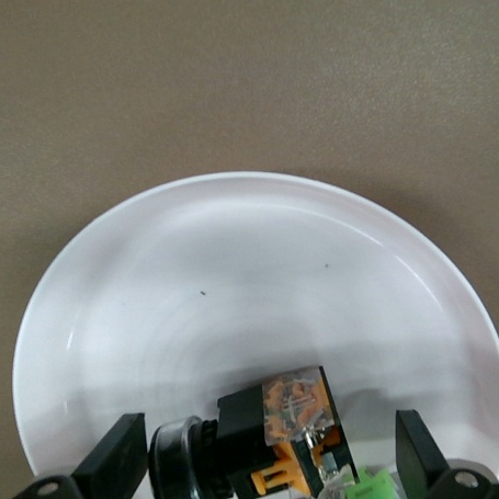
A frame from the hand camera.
- In this image, is the white plate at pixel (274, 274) less than 5.2 inches from the tips of the fingers? Return a boolean.
- True
- How far off are the gripper fingertips from the orange switch?
- Around 1.0 inches
